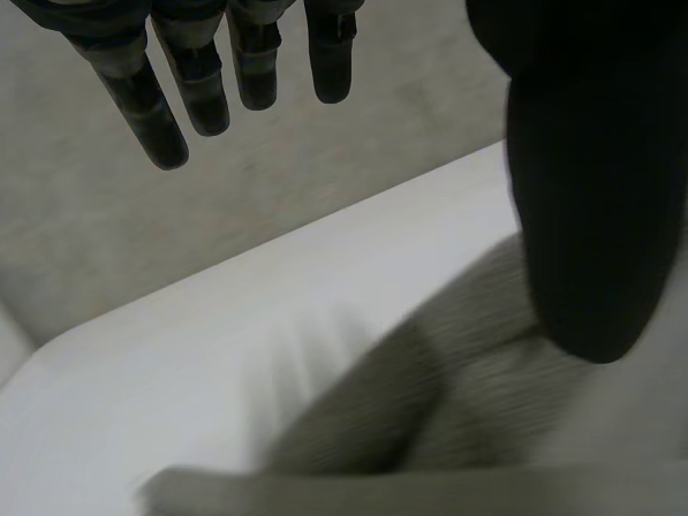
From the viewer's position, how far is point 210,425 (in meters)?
0.282

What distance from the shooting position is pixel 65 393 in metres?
0.413

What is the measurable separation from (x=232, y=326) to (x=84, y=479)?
163 mm

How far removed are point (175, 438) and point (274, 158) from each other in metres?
0.400

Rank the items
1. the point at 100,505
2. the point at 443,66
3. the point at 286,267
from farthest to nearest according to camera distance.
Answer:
the point at 443,66 → the point at 286,267 → the point at 100,505

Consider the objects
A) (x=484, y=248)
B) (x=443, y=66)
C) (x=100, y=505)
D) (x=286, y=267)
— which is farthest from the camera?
(x=443, y=66)

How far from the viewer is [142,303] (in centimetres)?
58.4

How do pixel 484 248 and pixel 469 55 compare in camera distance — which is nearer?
pixel 484 248

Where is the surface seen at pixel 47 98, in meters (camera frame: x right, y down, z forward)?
(-0.342, -0.184, 0.524)

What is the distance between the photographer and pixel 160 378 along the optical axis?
1.206ft

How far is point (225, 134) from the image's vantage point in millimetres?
576

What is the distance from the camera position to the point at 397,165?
63.8 centimetres

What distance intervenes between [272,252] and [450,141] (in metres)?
0.298

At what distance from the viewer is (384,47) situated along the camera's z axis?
1.928 feet

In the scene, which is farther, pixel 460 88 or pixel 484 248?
pixel 460 88

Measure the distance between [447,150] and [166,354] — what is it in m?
0.459

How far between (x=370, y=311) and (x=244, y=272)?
246mm

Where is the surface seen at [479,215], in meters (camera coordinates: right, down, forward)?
(0.129, -0.040, 0.429)

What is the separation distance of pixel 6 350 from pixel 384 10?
620 millimetres

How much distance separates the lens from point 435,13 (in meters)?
0.589

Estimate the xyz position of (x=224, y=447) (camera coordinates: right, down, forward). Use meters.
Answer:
(-0.069, 0.109, 0.257)

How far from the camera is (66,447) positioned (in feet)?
1.061
